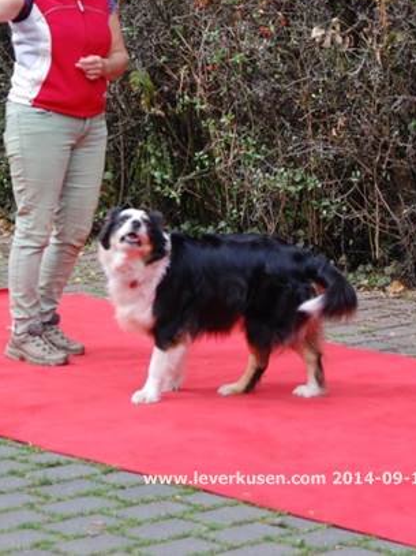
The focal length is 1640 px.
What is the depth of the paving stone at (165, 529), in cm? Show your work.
Edge pixels: (130, 535), (198, 524)
Actual size ≈ 22.1 cm
Size in the image = √((198 - 130)² + (535 - 524)²) = 69 px
Distance = focal length · actual size / size in the image = 1640 · 22.1 / 69 = 525.3 cm
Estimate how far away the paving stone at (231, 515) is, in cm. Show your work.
Edge pixels: (198, 520), (265, 511)
Actual size ≈ 22.4 cm
Size in the image = √((265 - 198)² + (520 - 511)²) = 68 px
Distance = focal length · actual size / size in the image = 1640 · 22.4 / 68 = 540.2 cm
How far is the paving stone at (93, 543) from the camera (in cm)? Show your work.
Edge pixels: (58, 549), (130, 541)
Actual size ≈ 22.7 cm
Size in the image = √((130 - 58)² + (549 - 541)²) = 72 px
Distance = focal length · actual size / size in the image = 1640 · 22.7 / 72 = 517.1 cm
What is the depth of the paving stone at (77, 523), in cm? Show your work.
Edge pixels: (45, 527), (117, 522)
Actual size ≈ 23.6 cm
Size in the image = √((117 - 45)² + (527 - 522)²) = 72 px
Distance = focal length · actual size / size in the image = 1640 · 23.6 / 72 = 537.6 cm
